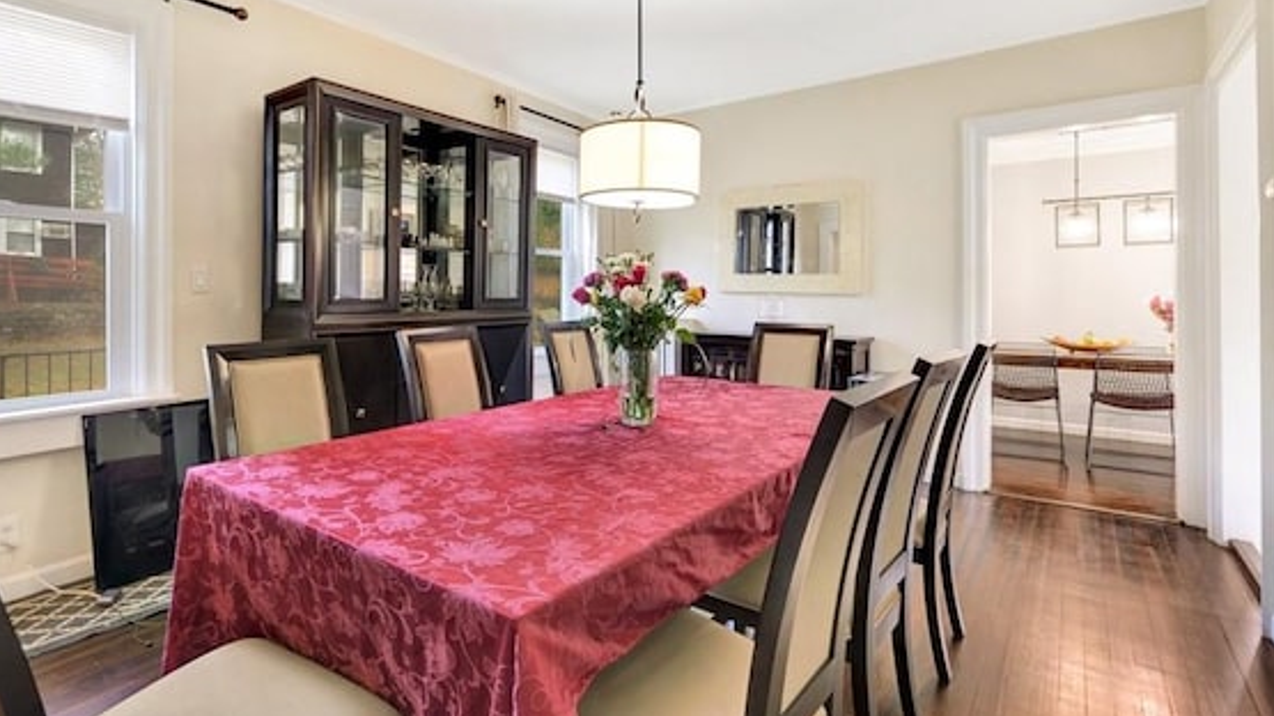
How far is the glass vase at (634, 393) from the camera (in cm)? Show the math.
Edges: (636, 349), (639, 427)
Actual size ≈ 24.7 cm
Apparent size = √((639 - 636)² + (427 - 349)²) = 78 px
Focal length ≈ 670 px
Distance = focal length × actual size / apparent size = 670 × 24.7 / 78 = 212.2 cm
